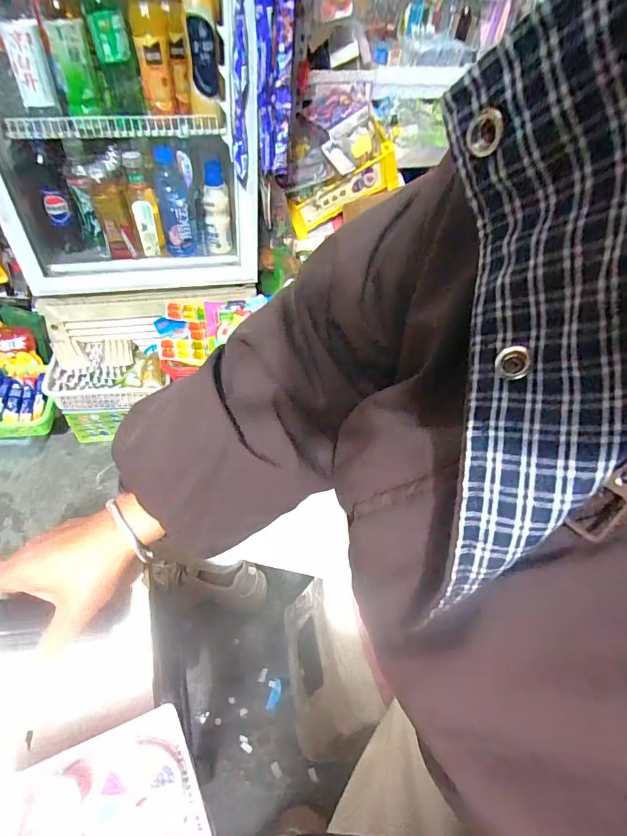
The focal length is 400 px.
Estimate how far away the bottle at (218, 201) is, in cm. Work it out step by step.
Edge pixels: (211, 158), (221, 255)
Real size ≈ 22.8 cm
Apparent size = √((221 − 211)² + (255 − 158)²) = 98 px
Depth = focal length × real size ÷ apparent size = 400 × 22.8 ÷ 98 = 93.1 cm
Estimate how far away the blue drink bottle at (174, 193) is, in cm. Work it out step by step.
Edge pixels: (161, 143), (184, 257)
Real size ≈ 26.7 cm
Apparent size = √((184 − 161)² + (257 − 143)²) = 116 px
Depth = focal length × real size ÷ apparent size = 400 × 26.7 ÷ 116 = 92.1 cm
